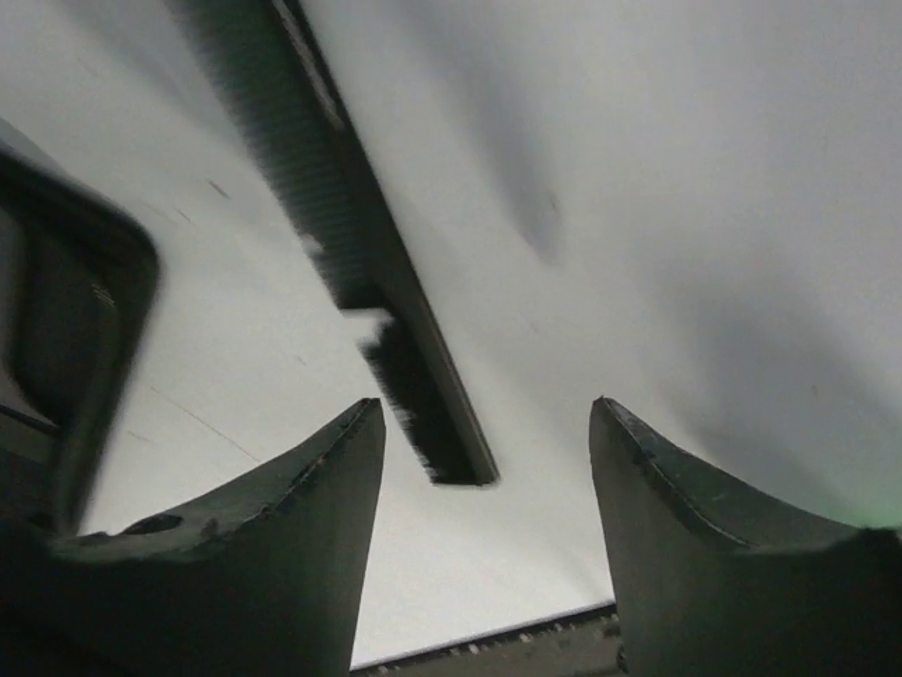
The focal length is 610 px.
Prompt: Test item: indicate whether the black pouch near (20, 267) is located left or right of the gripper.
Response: left

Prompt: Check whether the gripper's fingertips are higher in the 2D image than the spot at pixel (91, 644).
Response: yes

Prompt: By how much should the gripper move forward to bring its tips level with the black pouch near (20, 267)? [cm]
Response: 3.9

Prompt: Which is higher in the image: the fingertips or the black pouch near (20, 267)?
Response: the black pouch near (20, 267)

